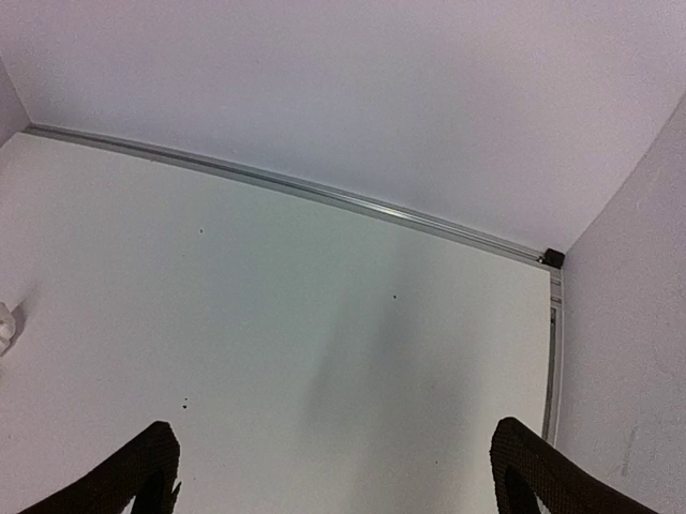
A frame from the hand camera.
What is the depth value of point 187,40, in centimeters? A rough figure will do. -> 41 cm.
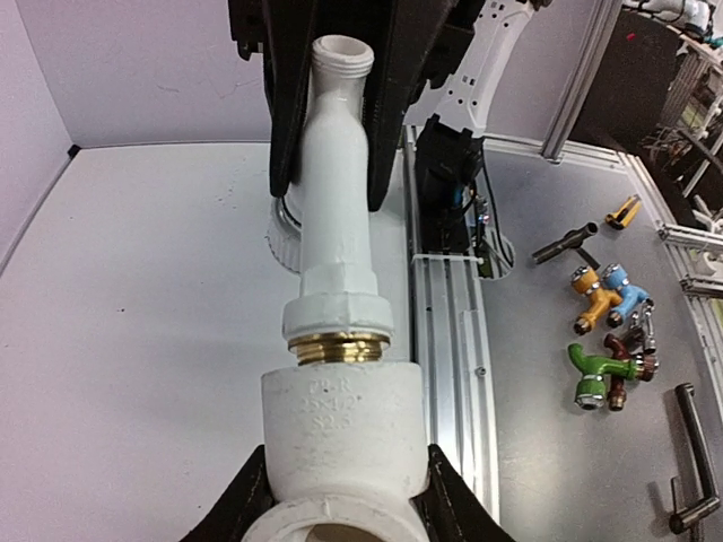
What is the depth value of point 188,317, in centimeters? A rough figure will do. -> 47 cm.
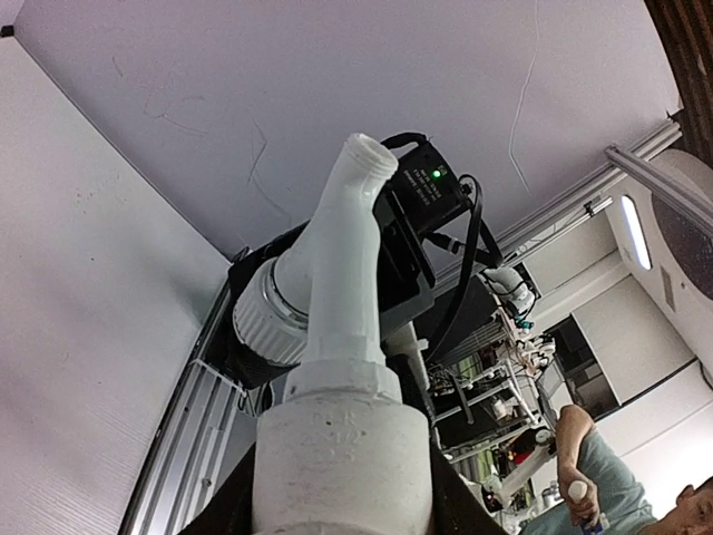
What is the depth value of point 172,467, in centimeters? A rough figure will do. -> 39 cm.
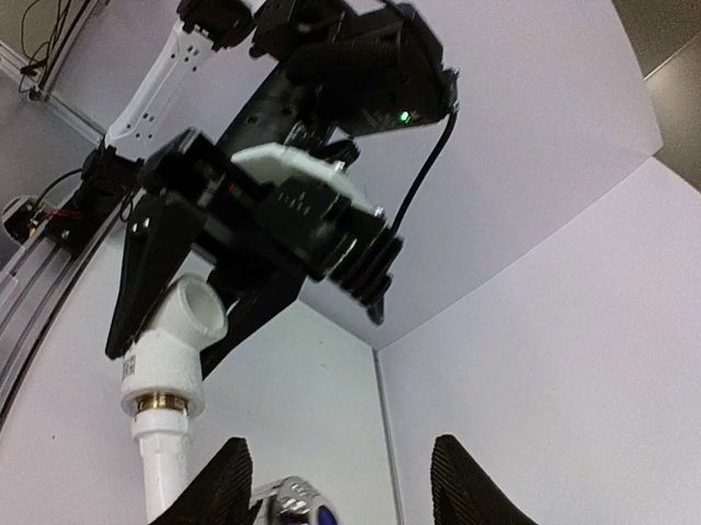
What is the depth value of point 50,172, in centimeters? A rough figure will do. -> 49 cm.
